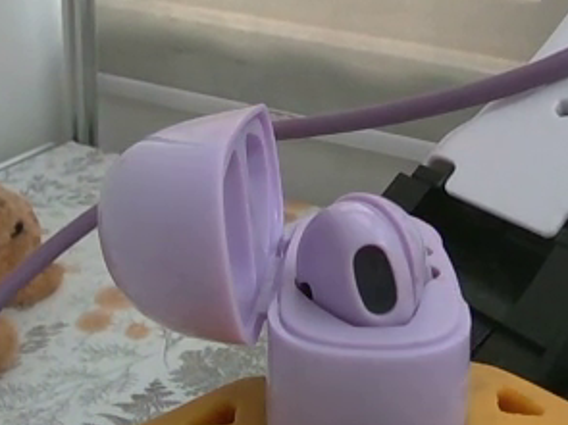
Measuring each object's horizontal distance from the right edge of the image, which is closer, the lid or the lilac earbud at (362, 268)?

the lilac earbud

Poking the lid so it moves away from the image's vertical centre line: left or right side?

right

